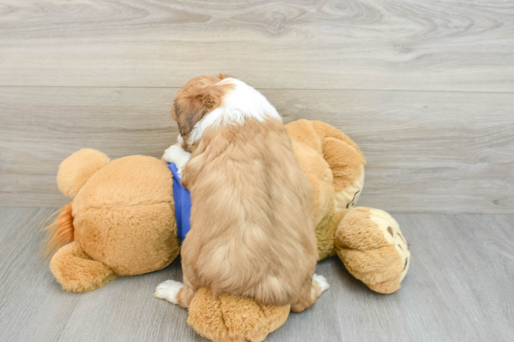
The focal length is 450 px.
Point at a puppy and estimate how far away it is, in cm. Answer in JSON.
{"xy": [242, 199], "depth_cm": 49.9}
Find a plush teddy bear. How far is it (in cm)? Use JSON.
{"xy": [152, 243], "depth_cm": 61.3}
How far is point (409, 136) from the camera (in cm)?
73.5
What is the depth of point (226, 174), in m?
0.504
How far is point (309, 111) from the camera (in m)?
0.714
